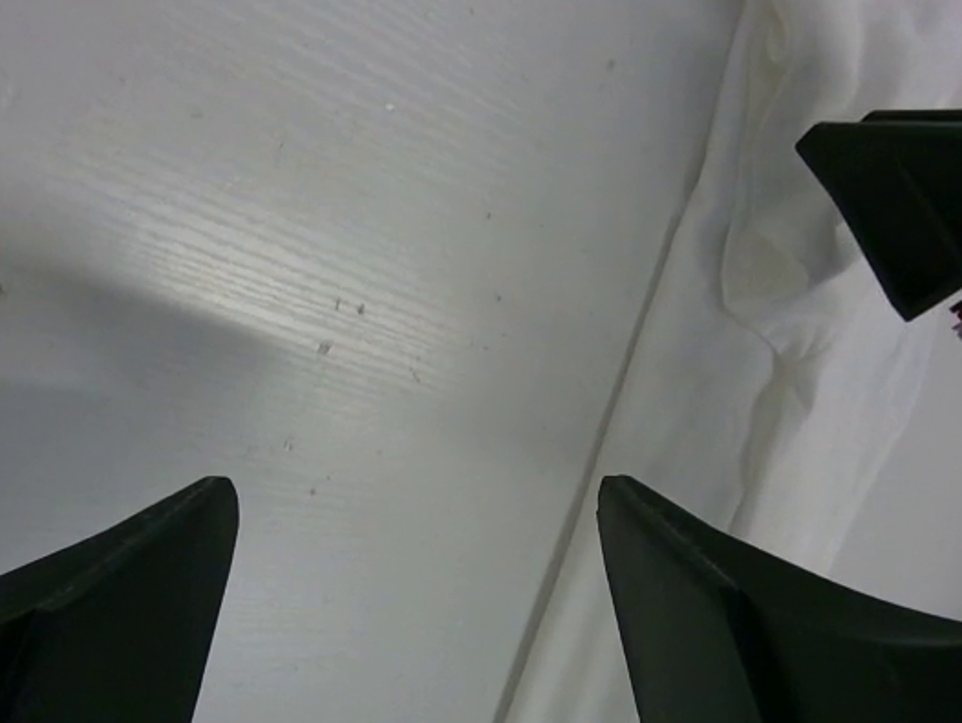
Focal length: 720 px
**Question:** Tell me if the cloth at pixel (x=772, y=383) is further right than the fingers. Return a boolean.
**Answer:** true

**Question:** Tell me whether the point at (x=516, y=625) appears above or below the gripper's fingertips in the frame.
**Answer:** below

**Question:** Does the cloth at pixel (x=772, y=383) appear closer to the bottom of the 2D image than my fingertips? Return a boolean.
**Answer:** false

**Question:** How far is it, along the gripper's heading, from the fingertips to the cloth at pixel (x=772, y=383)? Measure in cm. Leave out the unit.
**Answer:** 14.5

